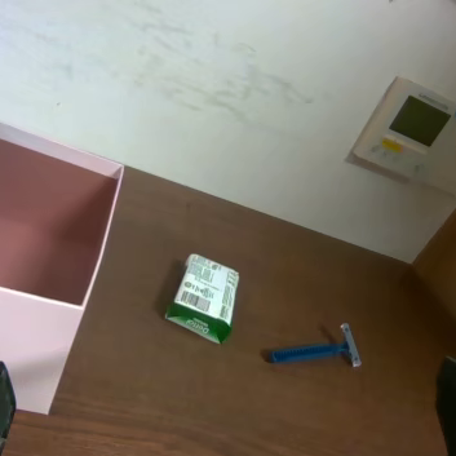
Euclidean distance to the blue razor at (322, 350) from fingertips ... 0.349 m
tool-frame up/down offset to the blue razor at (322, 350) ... 0.209 m down
